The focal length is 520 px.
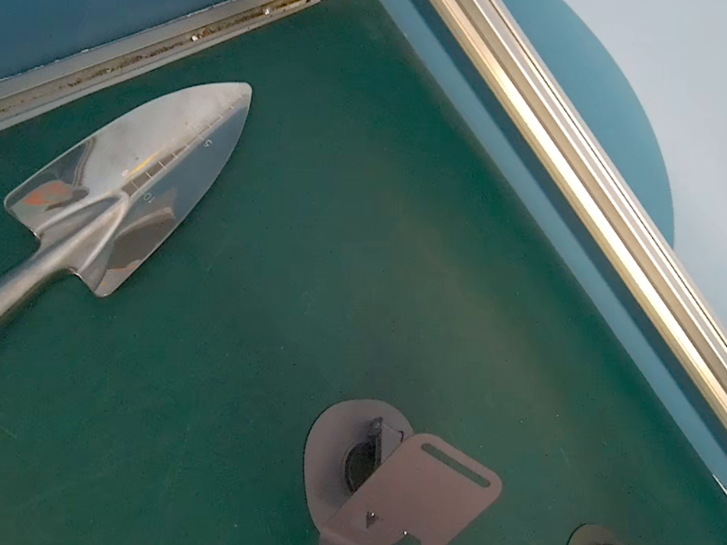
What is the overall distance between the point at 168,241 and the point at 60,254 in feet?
0.189

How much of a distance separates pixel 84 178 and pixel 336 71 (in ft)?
0.697

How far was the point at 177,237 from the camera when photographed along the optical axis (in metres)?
0.304

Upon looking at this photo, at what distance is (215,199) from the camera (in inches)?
12.77

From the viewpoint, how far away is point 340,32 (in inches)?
16.72

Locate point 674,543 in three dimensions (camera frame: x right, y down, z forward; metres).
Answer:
(0.260, 0.212, 0.439)

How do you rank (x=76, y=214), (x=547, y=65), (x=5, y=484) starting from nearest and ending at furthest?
(x=5, y=484) → (x=76, y=214) → (x=547, y=65)

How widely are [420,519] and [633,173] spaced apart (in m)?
0.303

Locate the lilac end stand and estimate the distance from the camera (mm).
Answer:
[398,500], 255 mm

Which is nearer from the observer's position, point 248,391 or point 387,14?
point 248,391

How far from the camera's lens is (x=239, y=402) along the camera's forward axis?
293 mm

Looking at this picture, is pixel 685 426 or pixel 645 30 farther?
pixel 685 426

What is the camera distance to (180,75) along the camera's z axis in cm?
33.9

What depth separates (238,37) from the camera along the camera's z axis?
37.3 cm

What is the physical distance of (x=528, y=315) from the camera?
1.423 feet

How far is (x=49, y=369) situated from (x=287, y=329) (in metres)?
0.127

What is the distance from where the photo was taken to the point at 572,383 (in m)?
0.436

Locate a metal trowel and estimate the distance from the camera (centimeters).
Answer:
[26,274], 24.6 centimeters

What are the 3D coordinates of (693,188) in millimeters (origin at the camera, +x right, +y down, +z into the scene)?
(244, -57, 395)
